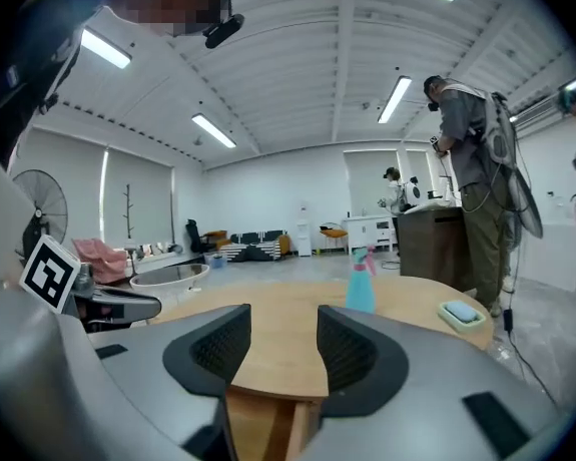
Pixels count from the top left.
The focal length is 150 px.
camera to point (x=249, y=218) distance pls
approx. 3.87 m
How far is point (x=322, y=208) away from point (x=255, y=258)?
approx. 1.91 m
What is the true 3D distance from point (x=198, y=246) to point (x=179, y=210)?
approx. 1.00 m
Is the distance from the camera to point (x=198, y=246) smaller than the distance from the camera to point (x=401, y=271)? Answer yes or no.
no
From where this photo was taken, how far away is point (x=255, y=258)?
approx. 3.19 m
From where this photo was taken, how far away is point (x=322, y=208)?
approx. 3.55 m
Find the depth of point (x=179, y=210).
approx. 3.24 m
